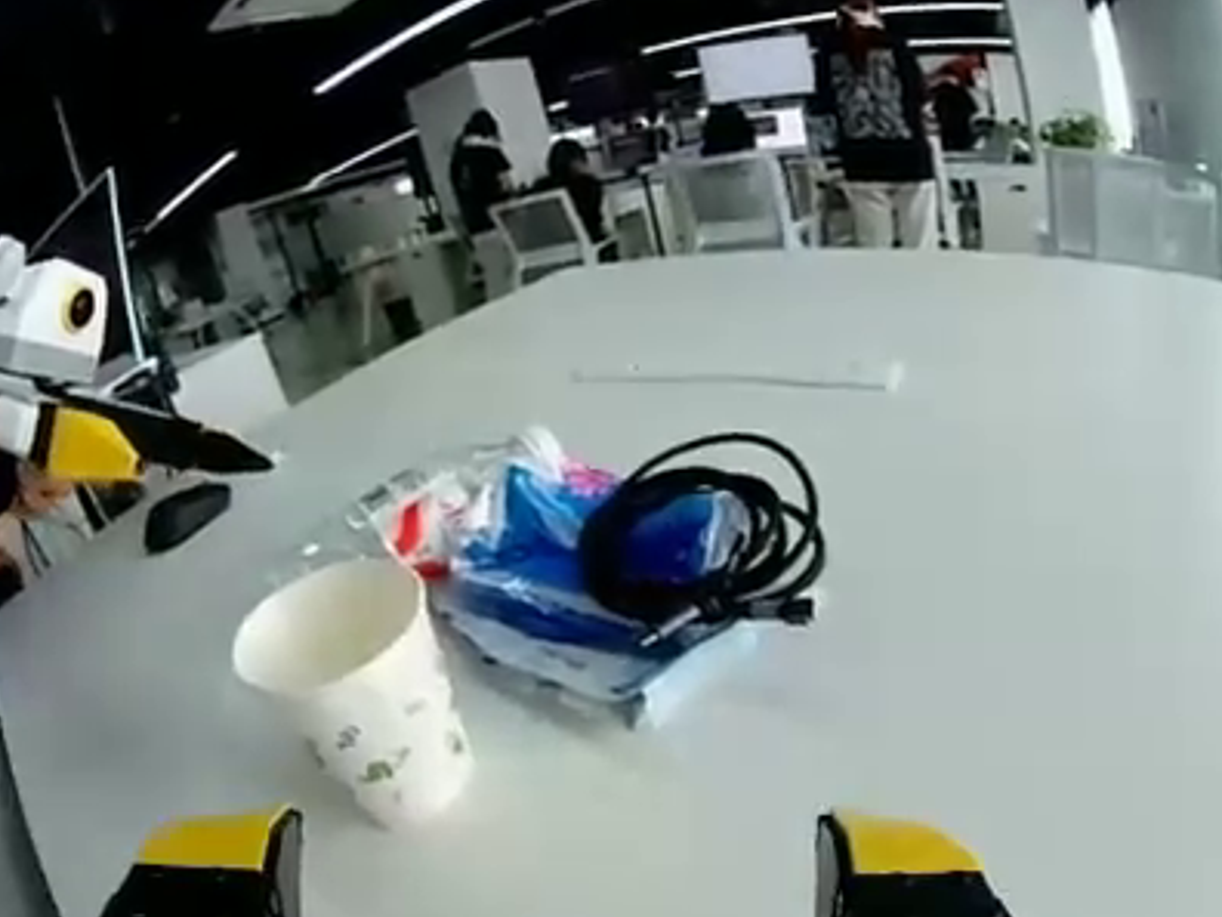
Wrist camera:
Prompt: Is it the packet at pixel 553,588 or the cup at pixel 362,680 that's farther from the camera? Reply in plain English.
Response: The farther one is the packet.

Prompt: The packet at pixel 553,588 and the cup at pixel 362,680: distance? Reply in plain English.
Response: Looks like 5.1 inches.

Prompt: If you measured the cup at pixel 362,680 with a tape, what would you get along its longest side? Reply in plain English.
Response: Somewhere around 3.8 inches.

